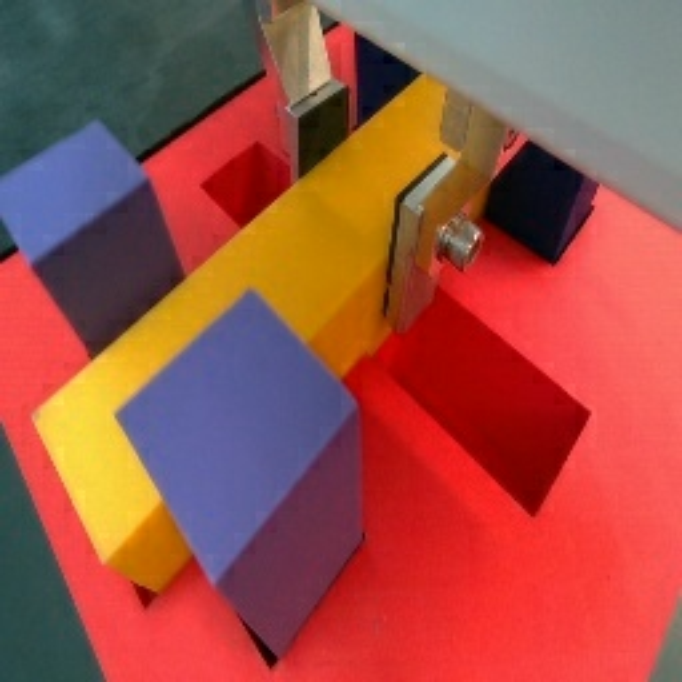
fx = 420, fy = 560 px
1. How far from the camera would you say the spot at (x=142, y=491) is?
90 millimeters
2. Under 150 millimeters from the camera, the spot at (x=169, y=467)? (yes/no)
yes
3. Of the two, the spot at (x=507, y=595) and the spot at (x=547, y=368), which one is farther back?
the spot at (x=547, y=368)
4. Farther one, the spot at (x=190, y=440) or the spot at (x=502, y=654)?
the spot at (x=502, y=654)
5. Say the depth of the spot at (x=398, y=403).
132 millimeters
